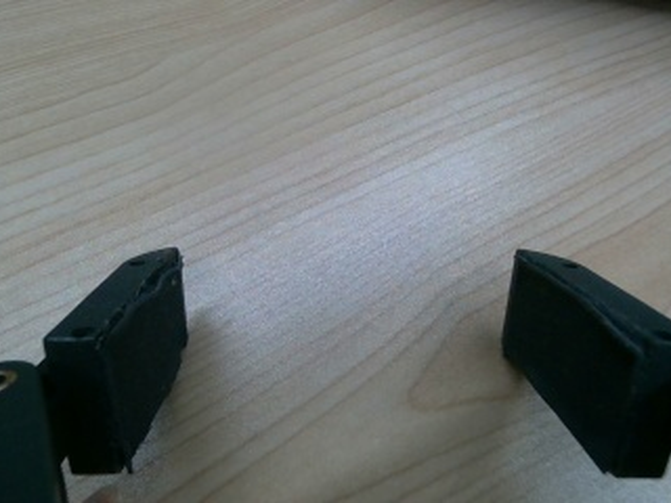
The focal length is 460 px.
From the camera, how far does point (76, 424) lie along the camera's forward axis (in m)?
0.062

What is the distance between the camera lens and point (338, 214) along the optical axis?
122 millimetres

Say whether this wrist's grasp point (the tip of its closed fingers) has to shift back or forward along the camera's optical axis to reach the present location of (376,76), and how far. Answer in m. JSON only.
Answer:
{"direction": "forward", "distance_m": 0.036}

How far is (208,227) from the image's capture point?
0.118 meters

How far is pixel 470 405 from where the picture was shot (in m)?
0.101

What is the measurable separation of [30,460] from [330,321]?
0.070 metres

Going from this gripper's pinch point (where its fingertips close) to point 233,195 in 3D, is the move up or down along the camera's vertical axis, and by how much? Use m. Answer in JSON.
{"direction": "up", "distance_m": 0.023}

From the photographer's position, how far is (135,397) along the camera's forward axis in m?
0.068

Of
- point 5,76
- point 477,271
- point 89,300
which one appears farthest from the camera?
point 5,76

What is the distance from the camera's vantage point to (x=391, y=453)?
0.311ft

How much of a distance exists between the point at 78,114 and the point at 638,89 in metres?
0.177

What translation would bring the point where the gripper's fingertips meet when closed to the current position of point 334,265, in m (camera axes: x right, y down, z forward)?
(-0.001, -0.004, 0.001)

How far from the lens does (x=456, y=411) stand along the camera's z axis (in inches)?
3.93

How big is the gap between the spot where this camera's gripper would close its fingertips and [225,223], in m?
0.034

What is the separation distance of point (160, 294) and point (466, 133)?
10.3 centimetres

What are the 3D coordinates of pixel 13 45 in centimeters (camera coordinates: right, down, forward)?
(-11.1, -7.2, 14.8)

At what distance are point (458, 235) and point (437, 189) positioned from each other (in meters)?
0.015

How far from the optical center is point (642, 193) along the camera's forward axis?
0.432 feet

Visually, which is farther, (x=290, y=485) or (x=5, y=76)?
(x=5, y=76)

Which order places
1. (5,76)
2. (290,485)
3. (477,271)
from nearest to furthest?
(290,485) → (477,271) → (5,76)

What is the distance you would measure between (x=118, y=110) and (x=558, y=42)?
0.149 metres

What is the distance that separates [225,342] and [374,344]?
3.4cm

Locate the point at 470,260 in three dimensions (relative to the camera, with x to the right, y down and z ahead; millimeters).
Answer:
(34, 2, 118)

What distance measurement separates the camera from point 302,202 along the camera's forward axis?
124 millimetres

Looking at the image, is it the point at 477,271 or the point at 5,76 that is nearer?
the point at 477,271

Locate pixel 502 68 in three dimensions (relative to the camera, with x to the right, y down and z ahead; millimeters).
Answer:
(55, -61, 155)
